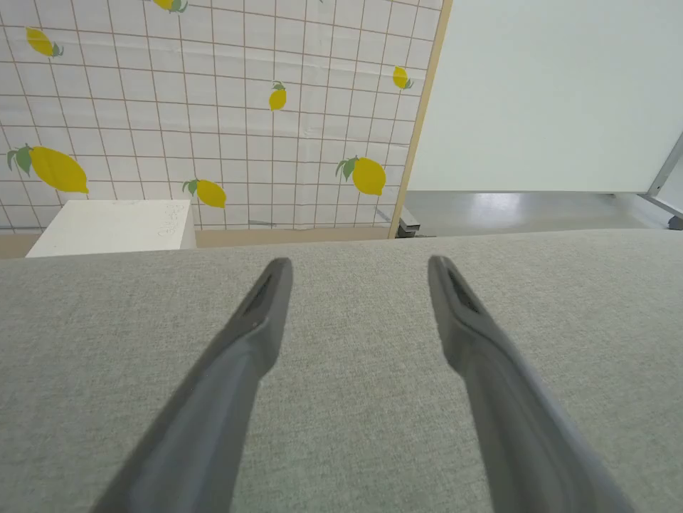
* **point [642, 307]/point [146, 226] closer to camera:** point [642, 307]
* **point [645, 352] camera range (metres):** 0.204
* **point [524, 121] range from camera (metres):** 0.986
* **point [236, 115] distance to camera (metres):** 0.624
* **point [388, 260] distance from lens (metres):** 0.263
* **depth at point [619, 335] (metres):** 0.215
